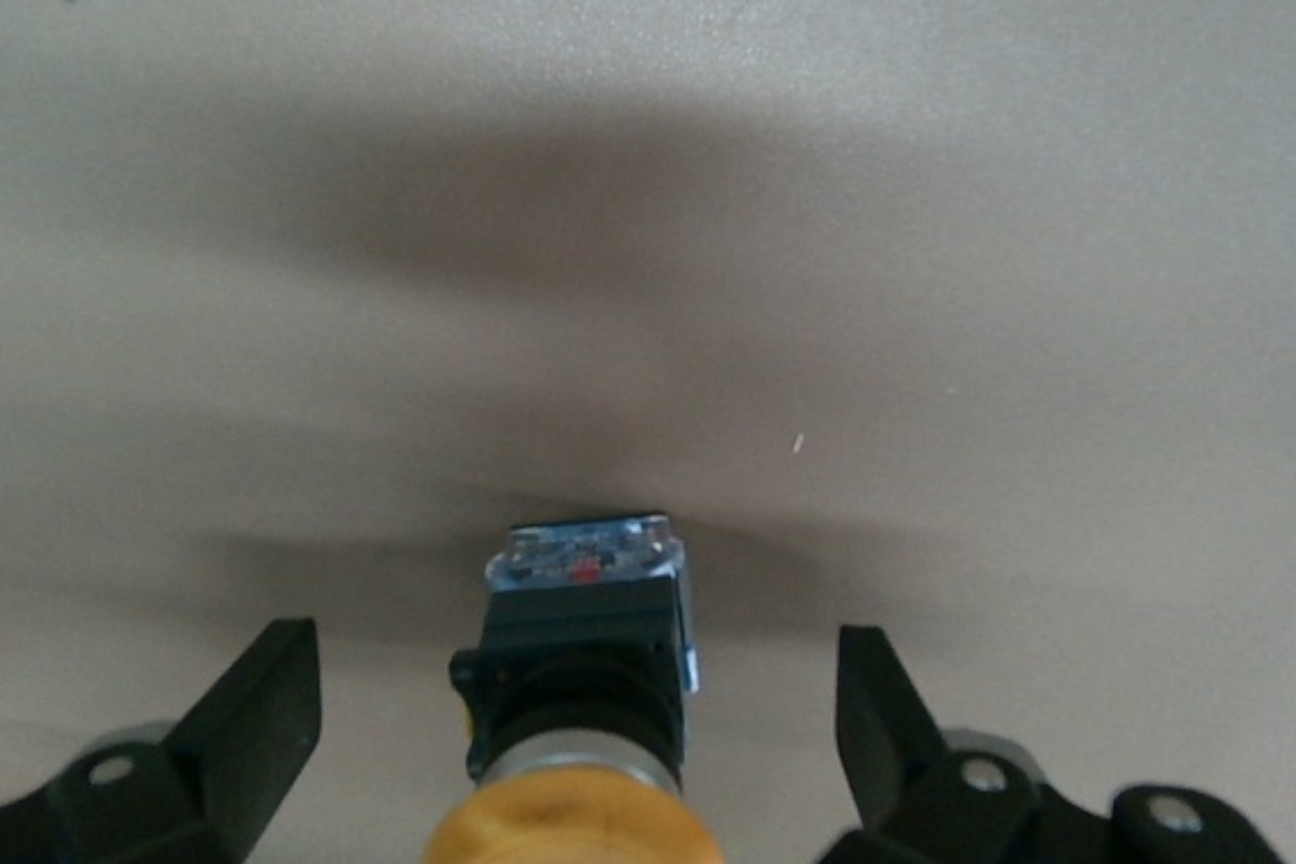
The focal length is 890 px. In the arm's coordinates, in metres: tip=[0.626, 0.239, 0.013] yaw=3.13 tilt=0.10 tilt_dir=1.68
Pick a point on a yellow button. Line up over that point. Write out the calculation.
Yellow button: at (578, 666)
Spot straight below the gripper: (590, 598)
Offset right in the picture ≈ 0.001 m
Offset up in the picture ≈ 0.015 m (measured parallel to the ground, though from here the point appears below the landing spot)
Picture right, in the arm's axes = (cos(yaw), sin(yaw)) = (cos(3.13), sin(3.13)) = (-1.000, 0.012)
Picture up, in the arm's axes = (-sin(yaw), cos(yaw)) = (-0.012, -1.000)
Move = offset right · picture right + offset up · picture up = 0.001 · (-1.000, 0.012) + 0.015 · (-0.012, -1.000) = (-0.001, -0.015) m
New position = tip + move = (0.626, 0.239) + (-0.001, -0.015) = (0.625, 0.224) m
Distance to move = √((-0.001)² + (-0.015)²) = 0.015 m
Lined up before the move (within 0.02 m)? 0.015 < 0.02, so yes
